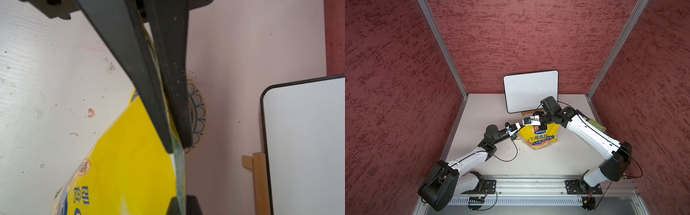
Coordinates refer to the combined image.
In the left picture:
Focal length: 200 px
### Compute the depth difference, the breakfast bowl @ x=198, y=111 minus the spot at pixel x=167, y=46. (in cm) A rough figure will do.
It's 24 cm deeper.

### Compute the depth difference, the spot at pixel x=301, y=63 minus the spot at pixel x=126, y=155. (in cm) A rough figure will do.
It's 35 cm deeper.

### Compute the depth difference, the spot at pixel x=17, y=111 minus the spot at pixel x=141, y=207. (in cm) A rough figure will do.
It's 16 cm deeper.

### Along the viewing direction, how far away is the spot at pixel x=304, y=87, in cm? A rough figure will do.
I'd estimate 31 cm.

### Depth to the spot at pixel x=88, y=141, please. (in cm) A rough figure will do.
Somewhere near 30 cm.

